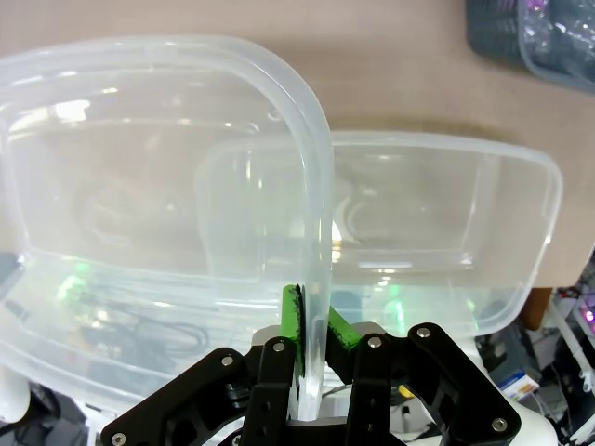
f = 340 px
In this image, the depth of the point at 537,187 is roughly 0.252 m.
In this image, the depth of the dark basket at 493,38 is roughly 0.212 m.
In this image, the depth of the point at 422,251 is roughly 0.390 m.
